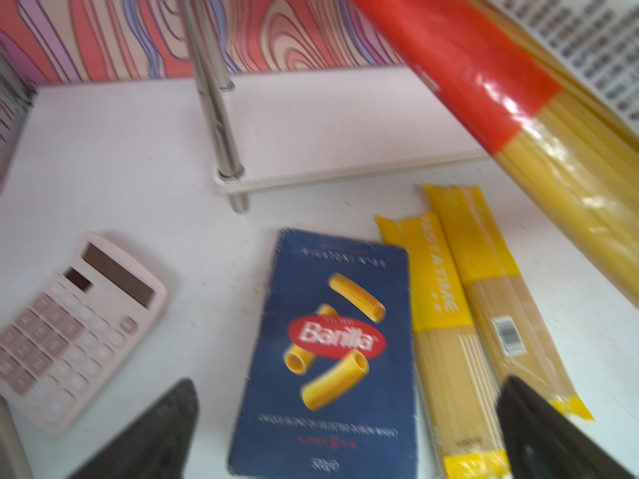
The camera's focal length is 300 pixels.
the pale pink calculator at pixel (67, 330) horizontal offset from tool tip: Left 10.4in.
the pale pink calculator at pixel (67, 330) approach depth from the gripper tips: 6.4in.
